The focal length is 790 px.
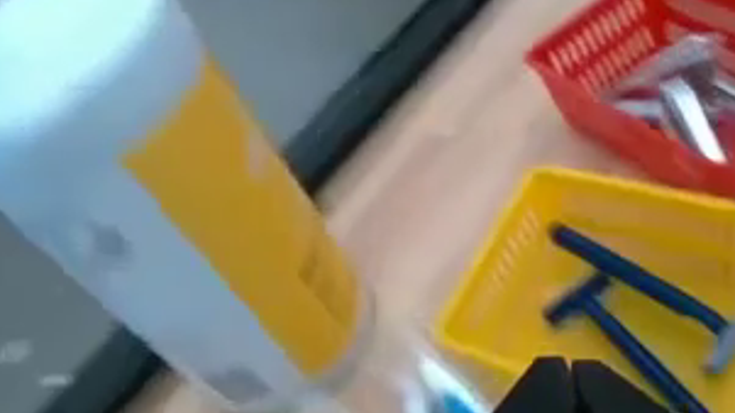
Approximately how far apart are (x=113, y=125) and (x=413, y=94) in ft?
1.017

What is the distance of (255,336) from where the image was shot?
38.3 cm

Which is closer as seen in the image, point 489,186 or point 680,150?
point 680,150

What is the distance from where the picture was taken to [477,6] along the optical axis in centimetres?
61.2

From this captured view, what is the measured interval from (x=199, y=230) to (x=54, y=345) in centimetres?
186.1

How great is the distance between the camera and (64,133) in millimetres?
295

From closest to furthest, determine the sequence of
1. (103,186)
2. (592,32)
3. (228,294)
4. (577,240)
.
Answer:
(103,186)
(228,294)
(577,240)
(592,32)

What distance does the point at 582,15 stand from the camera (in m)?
0.477

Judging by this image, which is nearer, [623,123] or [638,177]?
[623,123]

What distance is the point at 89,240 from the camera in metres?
0.329

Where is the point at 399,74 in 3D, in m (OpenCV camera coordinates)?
(0.025, -0.093, 0.575)

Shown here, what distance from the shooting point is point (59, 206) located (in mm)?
315

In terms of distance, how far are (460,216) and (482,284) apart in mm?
109

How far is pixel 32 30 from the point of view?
33.5 cm

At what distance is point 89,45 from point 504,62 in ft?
1.058

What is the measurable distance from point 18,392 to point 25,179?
1865 millimetres

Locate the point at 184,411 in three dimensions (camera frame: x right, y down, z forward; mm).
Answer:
(-102, 117, 464)

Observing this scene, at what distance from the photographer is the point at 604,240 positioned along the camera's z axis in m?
0.404

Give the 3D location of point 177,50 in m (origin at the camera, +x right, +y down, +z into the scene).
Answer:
(-0.069, -0.058, 0.316)

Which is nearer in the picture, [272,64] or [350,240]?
[350,240]

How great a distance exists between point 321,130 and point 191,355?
22.0 cm

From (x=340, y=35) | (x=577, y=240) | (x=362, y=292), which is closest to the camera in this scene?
(x=577, y=240)

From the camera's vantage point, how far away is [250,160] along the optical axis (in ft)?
1.143
